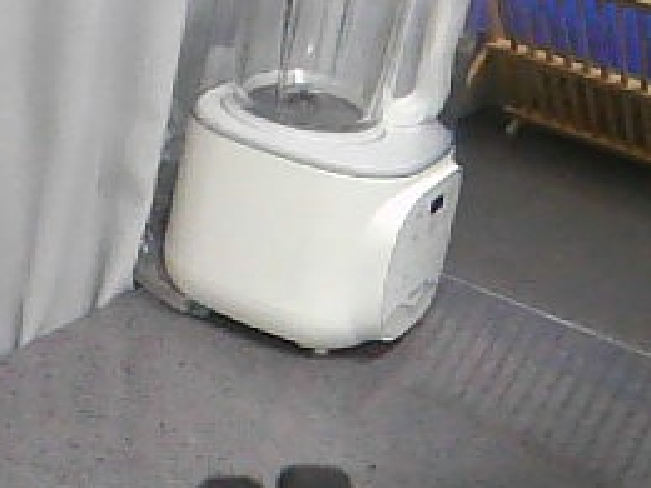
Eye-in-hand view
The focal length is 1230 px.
how much deeper in the frame is the spot at pixel (499, 143) than the spot at pixel (339, 419)
A) 2637 mm
B) 1061 mm
C) 673 mm
D) 1672 mm
C
Give the depth of the spot at pixel (108, 176) relative to the camera.
A) 944 mm
B) 1486 mm
A
Which object has the greater depth, the spot at pixel (184, 479) or the spot at pixel (454, 356)?
A) the spot at pixel (184, 479)
B) the spot at pixel (454, 356)
B
camera to the spot at pixel (234, 86) distance pls
A) 3550 mm
B) 986 mm
C) 519 mm
D) 1871 mm
B
Tell me if the spot at pixel (166, 249) is nearer to the camera than 2000 mm.
A) No
B) Yes
B
Please give distance of the spot at pixel (234, 86) from the spot at pixel (166, 249).
A) 143 mm
B) 679 mm
C) 311 mm
A
